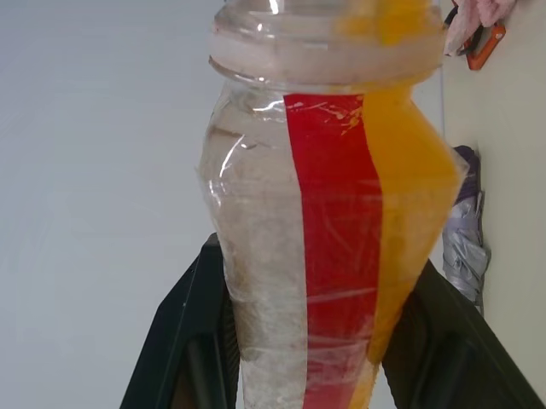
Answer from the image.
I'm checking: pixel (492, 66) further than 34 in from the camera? No.
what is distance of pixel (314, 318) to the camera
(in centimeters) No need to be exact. 6 cm.
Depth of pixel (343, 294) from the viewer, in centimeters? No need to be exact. 6 cm.
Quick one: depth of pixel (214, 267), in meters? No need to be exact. 0.07 m.
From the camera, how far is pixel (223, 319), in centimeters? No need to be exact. 6 cm.
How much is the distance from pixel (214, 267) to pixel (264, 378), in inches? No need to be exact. 1 in.
